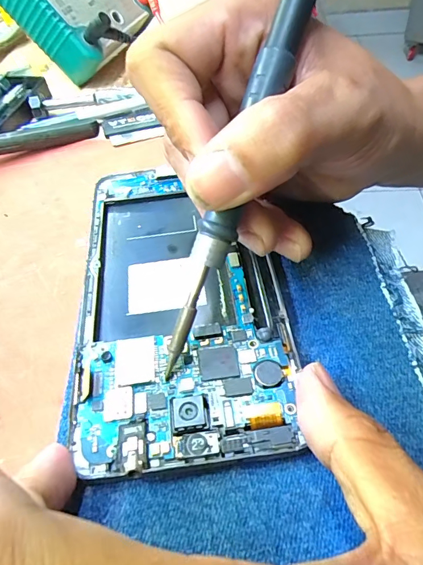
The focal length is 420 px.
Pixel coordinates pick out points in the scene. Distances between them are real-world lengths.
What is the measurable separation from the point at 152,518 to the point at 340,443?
0.192 feet

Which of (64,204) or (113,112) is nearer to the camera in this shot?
(64,204)

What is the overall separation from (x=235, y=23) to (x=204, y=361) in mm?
111

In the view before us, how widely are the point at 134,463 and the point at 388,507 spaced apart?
0.070 meters

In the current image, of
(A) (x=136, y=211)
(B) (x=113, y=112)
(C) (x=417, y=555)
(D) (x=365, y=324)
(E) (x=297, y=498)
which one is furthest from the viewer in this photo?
(B) (x=113, y=112)

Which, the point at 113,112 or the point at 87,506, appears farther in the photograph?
the point at 113,112

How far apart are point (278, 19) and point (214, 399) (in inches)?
4.78

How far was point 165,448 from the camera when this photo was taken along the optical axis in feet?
0.414

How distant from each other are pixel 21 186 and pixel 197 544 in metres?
0.203

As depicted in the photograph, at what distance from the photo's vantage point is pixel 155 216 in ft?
0.653

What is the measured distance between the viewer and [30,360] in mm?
161

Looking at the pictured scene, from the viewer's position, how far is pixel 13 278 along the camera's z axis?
7.49 inches

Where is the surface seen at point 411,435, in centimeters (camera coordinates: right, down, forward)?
(6.2, 4.7, 12.9)

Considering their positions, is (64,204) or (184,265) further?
(64,204)

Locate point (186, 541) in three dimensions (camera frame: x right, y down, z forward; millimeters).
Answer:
(-7, 72, 115)

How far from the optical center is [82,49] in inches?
11.61

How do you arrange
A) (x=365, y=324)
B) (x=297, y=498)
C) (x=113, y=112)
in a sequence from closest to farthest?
(x=297, y=498), (x=365, y=324), (x=113, y=112)

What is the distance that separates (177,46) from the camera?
0.129 meters

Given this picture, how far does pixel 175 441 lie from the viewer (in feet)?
0.418

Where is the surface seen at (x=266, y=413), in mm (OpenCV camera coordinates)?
(17, 41, 131)

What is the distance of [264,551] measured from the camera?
0.366 feet

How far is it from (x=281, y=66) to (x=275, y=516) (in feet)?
0.439

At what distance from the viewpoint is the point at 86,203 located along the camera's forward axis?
0.220 metres
